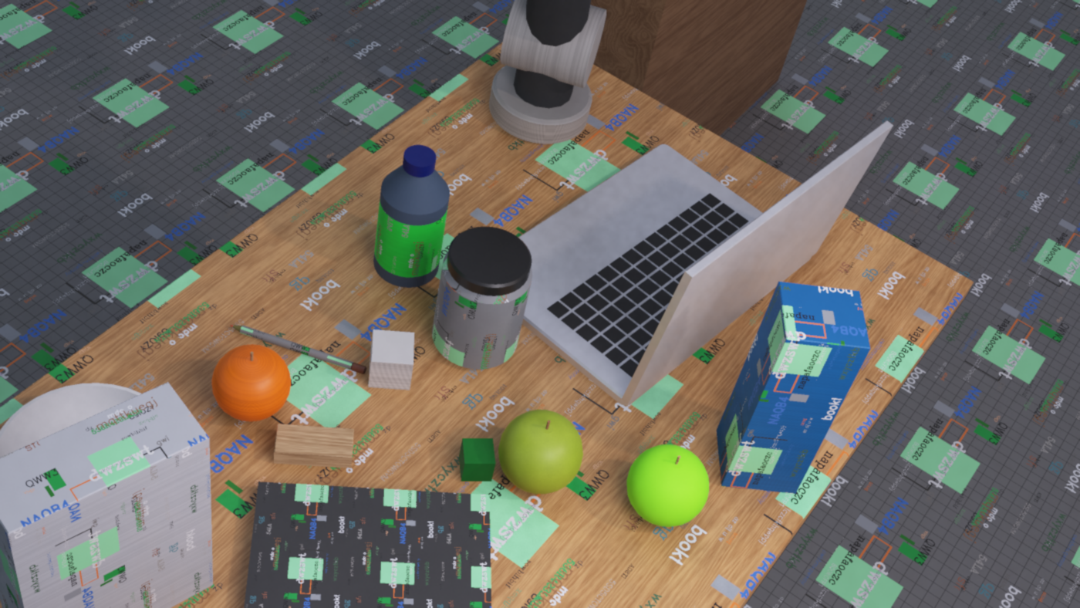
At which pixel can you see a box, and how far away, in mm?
(791, 386), 1165 mm

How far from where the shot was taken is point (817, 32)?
3056mm

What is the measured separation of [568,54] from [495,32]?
56.97 inches

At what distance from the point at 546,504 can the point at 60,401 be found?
0.423 m

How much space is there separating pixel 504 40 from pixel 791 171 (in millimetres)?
1364

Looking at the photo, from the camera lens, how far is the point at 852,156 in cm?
129.8

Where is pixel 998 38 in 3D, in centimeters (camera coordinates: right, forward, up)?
(102.9, 315.2, 59.6)

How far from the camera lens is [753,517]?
1.256 meters

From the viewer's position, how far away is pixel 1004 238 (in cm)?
269.9

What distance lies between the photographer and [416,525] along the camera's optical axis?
1.177m

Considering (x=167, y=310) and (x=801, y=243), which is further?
(x=801, y=243)

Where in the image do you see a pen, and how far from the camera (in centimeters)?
(301,349), 129.2 centimeters

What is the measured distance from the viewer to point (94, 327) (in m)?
2.208

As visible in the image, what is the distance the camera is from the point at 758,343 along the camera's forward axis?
120.2 cm

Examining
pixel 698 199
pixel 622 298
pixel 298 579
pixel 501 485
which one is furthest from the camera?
pixel 698 199

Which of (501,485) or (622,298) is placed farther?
(622,298)

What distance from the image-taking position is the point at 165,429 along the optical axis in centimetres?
97.8

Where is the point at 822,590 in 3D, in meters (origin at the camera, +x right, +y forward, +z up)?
(0.422, 2.097, -0.428)

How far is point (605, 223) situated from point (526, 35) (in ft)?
0.696
